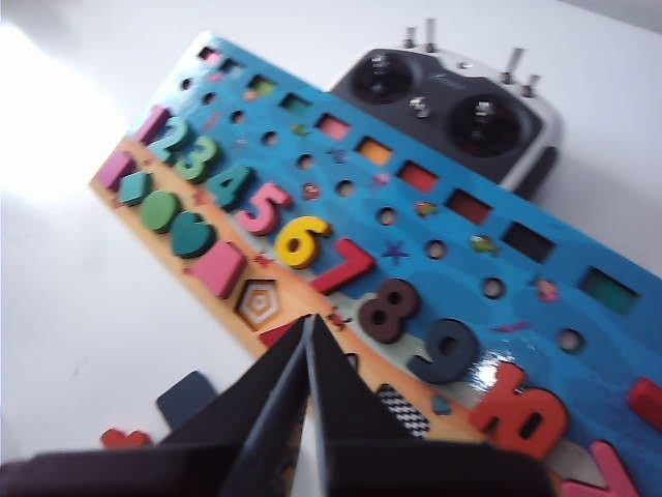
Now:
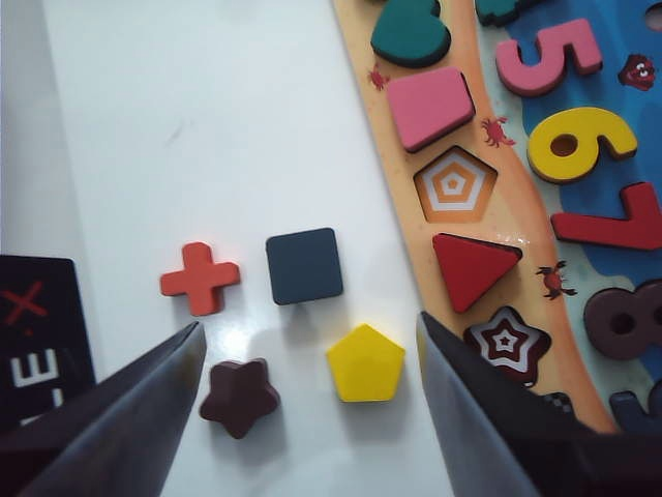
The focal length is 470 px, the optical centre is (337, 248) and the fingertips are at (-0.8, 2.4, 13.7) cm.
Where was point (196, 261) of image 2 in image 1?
[112, 440]
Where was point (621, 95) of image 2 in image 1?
[309, 205]
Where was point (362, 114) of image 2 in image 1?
[190, 293]
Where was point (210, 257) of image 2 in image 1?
[121, 434]
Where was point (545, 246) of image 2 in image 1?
[322, 304]
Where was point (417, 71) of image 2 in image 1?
[206, 254]
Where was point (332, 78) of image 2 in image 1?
[163, 284]
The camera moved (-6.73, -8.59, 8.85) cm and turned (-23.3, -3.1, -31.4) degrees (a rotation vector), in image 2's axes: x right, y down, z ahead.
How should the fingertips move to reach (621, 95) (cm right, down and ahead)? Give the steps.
In image 1: (309, 205)
Lens distortion: small
Corrected for the turn = (309, 205) rotated by (23.3, 3.1, 31.4) degrees = (418, 1)
Disparity in x = 418 − 621 = -203 px
Pixels from centre = 418 − 337 = 81 px
Depth = (focal length × move right − pixels from centre × move ahead) ÷ disparity = (470 × (-6.73) − 81 × 8.85) ÷ (-203) = (-3163.1 − 716.85) ÷ (-203) = -3879.95 ÷ (-203) = 19.1 cm
Right of the camera = (x − centre x) × depth ÷ focal length = (621 − 337) × 19.1 ÷ 470 = 11.5 cm
Down from the camera = (y − centre y) × depth ÷ focal length = (95 − 248) × 19.1 ÷ 470 = -6.2 cm
From the fingertips = (right, down, depth) − fingertips = (11.5, -6.2, 19.1) − (-0.8, 2.4, 13.7) = (12.3, -8.6, 5.4) cm
Between the fingers? no
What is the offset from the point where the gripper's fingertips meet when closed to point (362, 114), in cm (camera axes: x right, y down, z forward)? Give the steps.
In image 1: (190, 293)
Lens distortion: small
Corrected for the turn = (190, 293) rotated by (23.3, 3.1, 31.4) degrees = (258, 23)
Disparity in x = 258 − 362 = -104 px
Pixels from centre = 258 − 337 = -79 px
Depth = (focal length × move right − pixels from centre × move ahead) ÷ disparity = (470 × (-6.73) − (-79) × 8.85) ÷ (-104) = (-3163.1 − (-699.15)) ÷ (-104) = -2463.95 ÷ (-104) = 23.7 cm
Right of the camera = (x − centre x) × depth ÷ focal length = (362 − 337) × 23.7 ÷ 470 = 1.3 cm
Down from the camera = (y − centre y) × depth ÷ focal length = (114 − 248) × 23.7 ÷ 470 = -6.8 cm
From the fingertips = (right, down, depth) − fingertips = (1.3, -6.8, 23.7) − (-0.8, 2.4, 13.7) = (2.1, -9.2, 10.0) cm
Between the fingers? no
